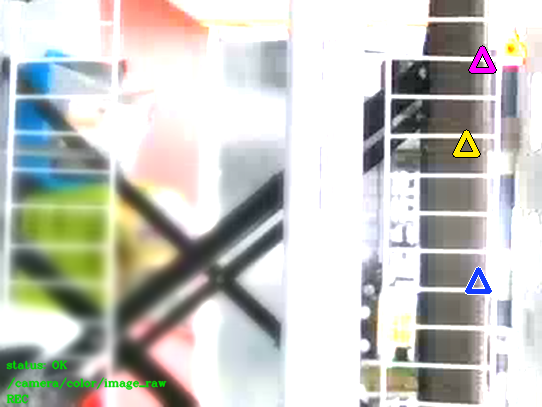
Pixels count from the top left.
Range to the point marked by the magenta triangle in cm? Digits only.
44.9
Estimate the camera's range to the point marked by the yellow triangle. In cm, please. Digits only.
45.9
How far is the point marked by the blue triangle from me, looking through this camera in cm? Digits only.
46.2
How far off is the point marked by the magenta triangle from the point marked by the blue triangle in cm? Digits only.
13.8
